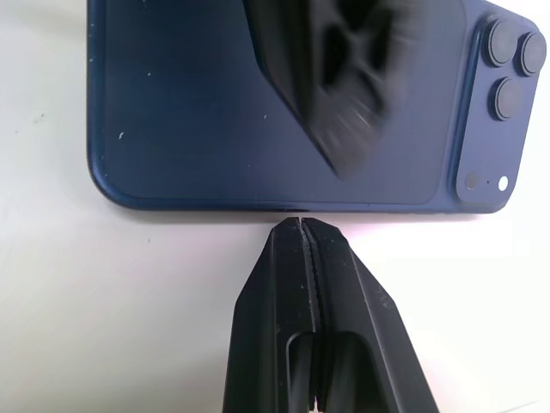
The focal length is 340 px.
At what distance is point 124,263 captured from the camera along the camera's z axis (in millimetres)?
91

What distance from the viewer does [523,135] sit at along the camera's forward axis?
0.150 m

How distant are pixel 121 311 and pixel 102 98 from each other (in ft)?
0.179

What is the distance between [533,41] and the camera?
0.138 meters

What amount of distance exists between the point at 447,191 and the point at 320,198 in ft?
0.201

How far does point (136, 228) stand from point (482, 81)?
0.457 feet

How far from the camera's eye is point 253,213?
10.2 centimetres

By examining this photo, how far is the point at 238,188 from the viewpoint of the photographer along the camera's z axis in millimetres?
94

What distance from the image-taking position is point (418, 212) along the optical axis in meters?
0.130

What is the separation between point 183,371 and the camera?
0.091 m

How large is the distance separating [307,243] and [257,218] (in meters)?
0.029

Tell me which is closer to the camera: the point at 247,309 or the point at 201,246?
the point at 247,309

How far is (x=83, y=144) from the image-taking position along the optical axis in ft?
0.294

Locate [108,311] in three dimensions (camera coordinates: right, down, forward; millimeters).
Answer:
(-43, 28, 89)

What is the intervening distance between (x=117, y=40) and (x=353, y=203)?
0.080m

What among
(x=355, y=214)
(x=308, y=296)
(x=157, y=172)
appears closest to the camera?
(x=308, y=296)

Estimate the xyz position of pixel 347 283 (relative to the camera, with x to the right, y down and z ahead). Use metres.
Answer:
(0.015, 0.015, 0.064)

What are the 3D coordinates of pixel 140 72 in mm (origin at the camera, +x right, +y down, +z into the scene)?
(-32, -33, 82)

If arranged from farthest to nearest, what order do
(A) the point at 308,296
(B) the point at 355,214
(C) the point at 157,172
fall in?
(B) the point at 355,214, (C) the point at 157,172, (A) the point at 308,296

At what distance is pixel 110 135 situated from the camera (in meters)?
0.082

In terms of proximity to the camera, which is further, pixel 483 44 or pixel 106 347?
pixel 483 44

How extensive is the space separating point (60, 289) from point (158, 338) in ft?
0.093

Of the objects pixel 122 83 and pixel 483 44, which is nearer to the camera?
pixel 122 83
